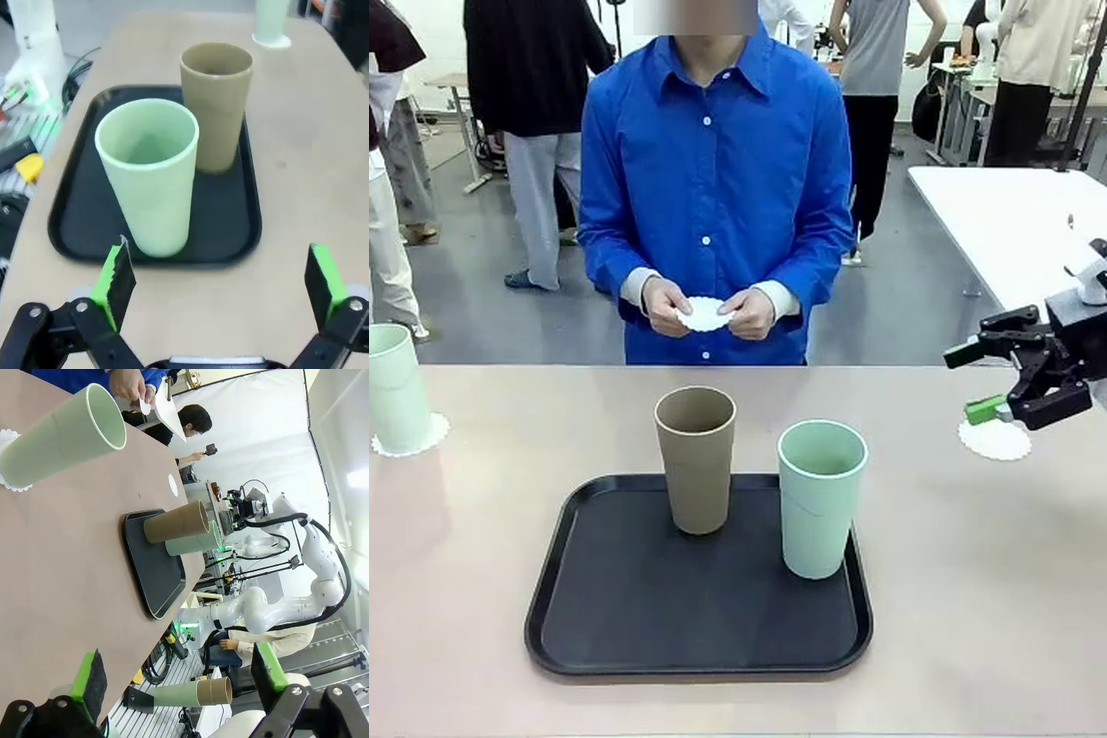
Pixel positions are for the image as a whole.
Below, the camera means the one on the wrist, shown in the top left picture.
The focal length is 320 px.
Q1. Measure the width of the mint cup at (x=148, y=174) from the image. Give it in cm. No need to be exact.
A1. About 8 cm

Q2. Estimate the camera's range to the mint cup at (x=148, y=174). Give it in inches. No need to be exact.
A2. About 9 in

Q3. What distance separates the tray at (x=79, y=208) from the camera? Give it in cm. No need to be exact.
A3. About 39 cm

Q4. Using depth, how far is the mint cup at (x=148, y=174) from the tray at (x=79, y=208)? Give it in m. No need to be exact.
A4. About 0.20 m

